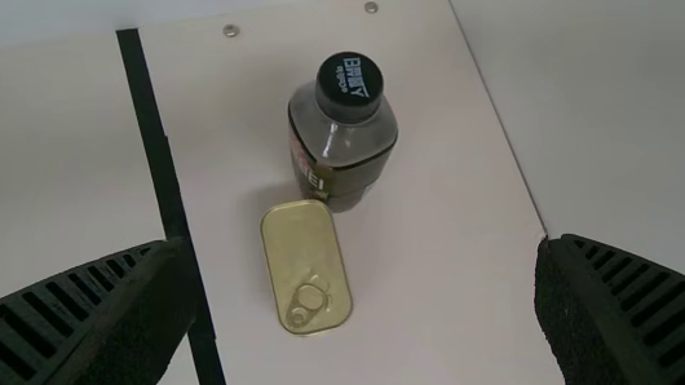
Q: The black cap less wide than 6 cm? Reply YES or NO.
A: YES
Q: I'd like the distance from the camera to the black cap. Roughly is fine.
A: Looks like 30 cm.
